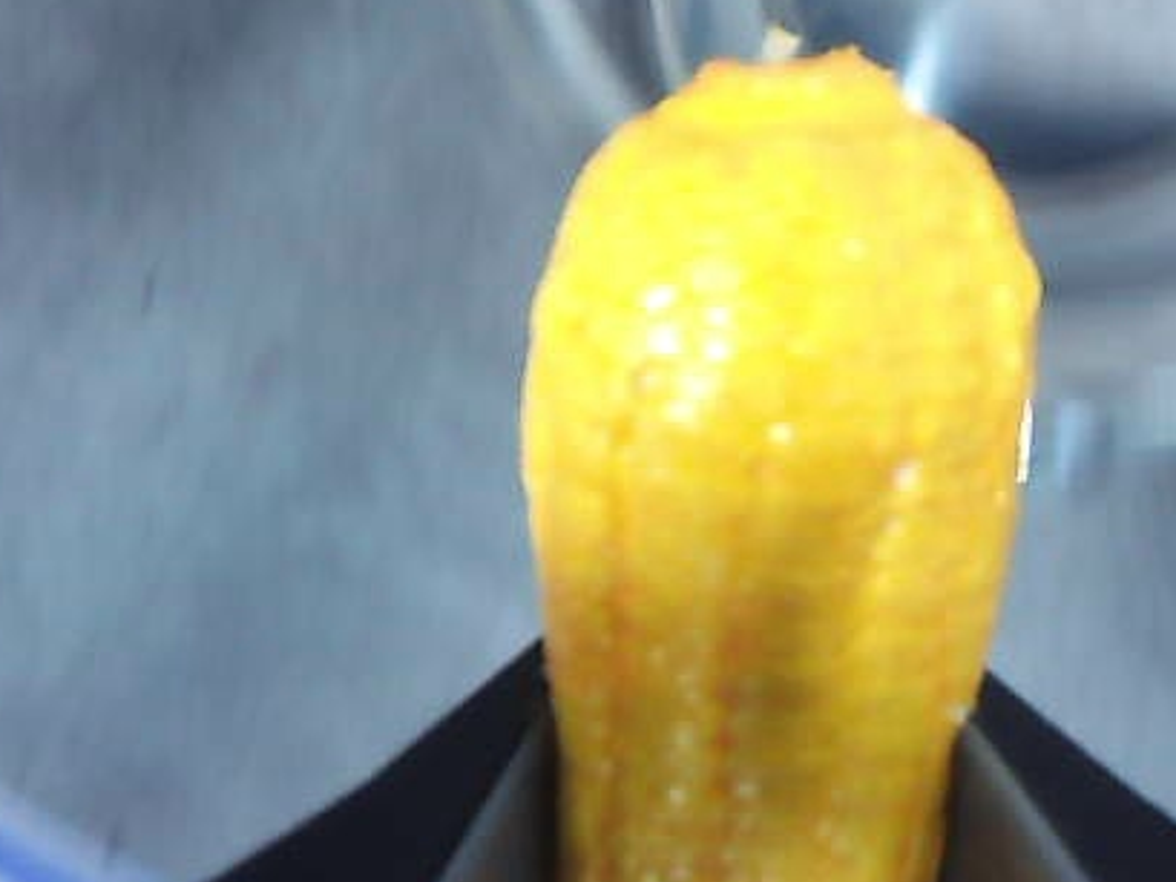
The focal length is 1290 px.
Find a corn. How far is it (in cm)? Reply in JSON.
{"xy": [786, 305], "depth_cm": 9.0}
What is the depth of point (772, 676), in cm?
9.7
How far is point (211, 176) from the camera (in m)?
0.388
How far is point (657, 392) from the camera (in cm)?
9.1
